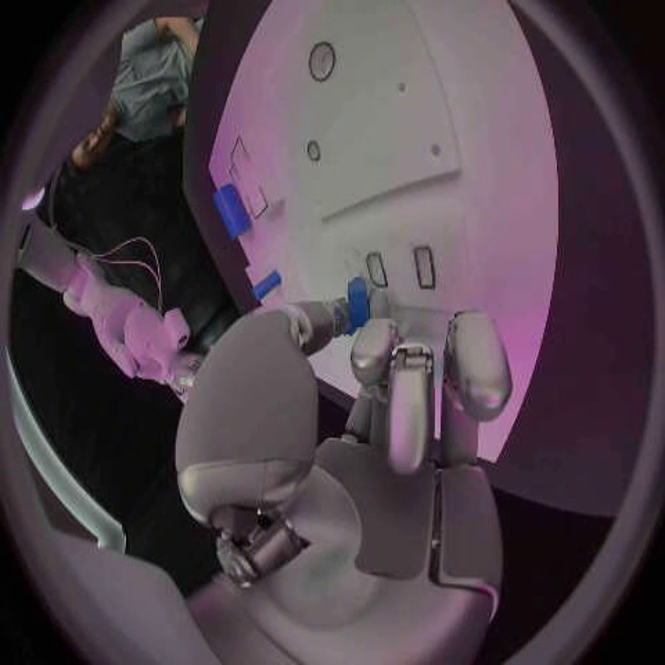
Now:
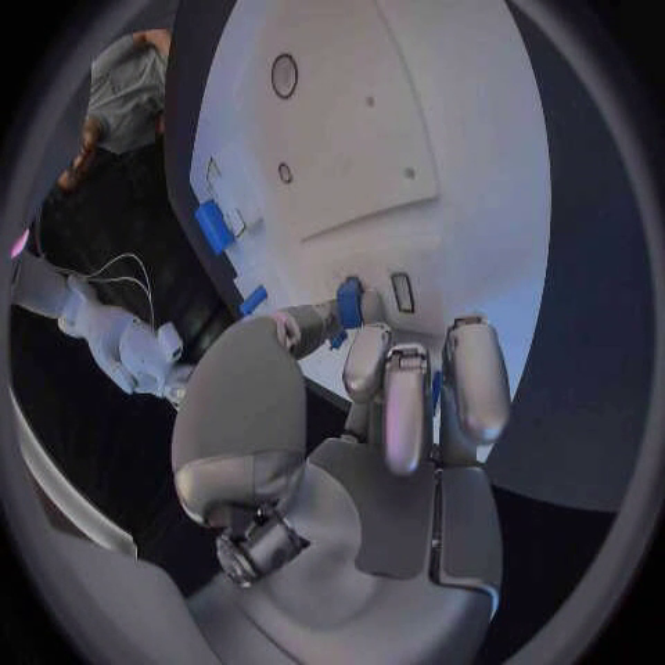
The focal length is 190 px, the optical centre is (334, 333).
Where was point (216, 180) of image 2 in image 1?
[241, 160]
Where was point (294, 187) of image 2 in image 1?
[321, 165]
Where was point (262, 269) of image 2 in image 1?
[278, 254]
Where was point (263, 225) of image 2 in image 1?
[284, 206]
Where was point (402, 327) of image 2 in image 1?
[419, 306]
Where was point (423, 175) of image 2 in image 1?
[446, 151]
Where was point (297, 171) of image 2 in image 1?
[325, 149]
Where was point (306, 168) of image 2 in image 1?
[336, 145]
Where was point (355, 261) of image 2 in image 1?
[377, 238]
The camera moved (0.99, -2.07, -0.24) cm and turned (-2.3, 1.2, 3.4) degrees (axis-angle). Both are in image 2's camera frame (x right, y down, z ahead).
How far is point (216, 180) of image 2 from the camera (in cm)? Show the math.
Same point in image 1: (241, 160)
Lens distortion: too large to triangulate
Depth by eye ≈ 14.1 cm
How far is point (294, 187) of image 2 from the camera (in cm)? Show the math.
Same point in image 1: (321, 165)
Lens distortion: too large to triangulate
Depth by eye ≈ 11.2 cm
